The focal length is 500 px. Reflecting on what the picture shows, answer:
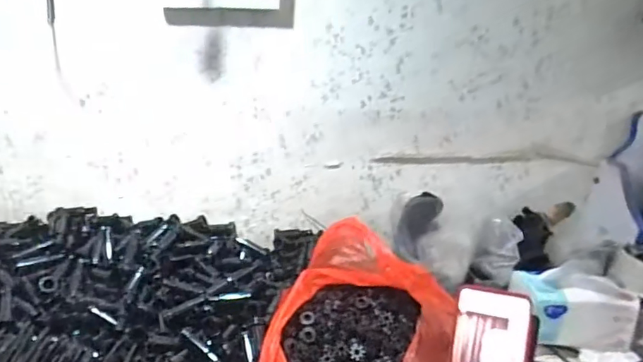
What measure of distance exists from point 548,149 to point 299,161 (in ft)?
1.38

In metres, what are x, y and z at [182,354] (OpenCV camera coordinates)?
(-0.186, 0.232, 0.636)

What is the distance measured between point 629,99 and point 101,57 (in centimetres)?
84.1

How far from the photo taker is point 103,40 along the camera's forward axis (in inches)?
29.59

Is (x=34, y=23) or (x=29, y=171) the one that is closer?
(x=34, y=23)

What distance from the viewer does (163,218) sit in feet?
2.81

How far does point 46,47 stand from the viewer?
0.74 metres

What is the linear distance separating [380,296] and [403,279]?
91mm

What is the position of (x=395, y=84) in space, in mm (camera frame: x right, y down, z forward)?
(113, -150, 837)

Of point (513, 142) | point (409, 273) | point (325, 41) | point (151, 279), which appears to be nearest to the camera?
point (409, 273)

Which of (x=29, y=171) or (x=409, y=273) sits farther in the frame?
(x=29, y=171)

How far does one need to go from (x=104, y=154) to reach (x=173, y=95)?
0.16 m

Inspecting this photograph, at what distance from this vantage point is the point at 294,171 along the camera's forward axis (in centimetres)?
86.1

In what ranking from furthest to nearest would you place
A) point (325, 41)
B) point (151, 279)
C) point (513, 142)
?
point (513, 142) > point (325, 41) > point (151, 279)

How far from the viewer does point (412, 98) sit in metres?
0.85

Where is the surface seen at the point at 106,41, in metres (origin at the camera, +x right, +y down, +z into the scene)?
(-0.329, -0.210, 0.753)

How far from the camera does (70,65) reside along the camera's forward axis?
29.71 inches

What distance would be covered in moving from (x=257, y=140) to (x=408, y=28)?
288 mm

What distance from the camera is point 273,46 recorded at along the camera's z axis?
787mm

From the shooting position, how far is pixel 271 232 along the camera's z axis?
884 millimetres

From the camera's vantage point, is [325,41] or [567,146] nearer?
[325,41]

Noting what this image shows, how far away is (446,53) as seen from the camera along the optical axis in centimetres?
83.7

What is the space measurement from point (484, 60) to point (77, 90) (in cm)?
64.4
